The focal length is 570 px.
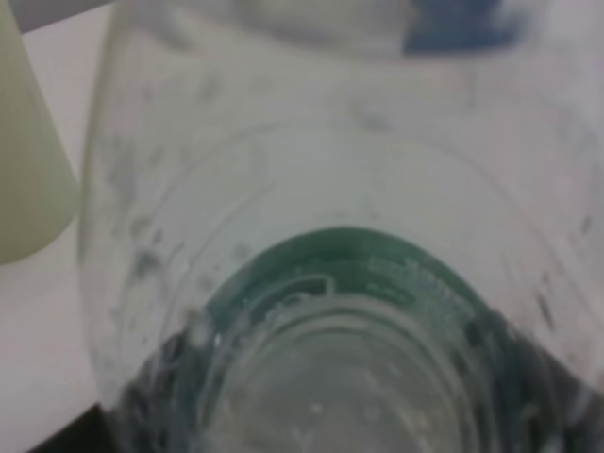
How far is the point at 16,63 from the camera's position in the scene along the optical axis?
14.4 cm

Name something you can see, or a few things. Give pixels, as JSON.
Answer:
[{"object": "bottle", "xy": [330, 284]}, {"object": "pale green cup", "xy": [24, 142]}]

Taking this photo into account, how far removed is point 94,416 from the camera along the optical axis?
3.38 inches

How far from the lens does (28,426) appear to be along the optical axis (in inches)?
4.33
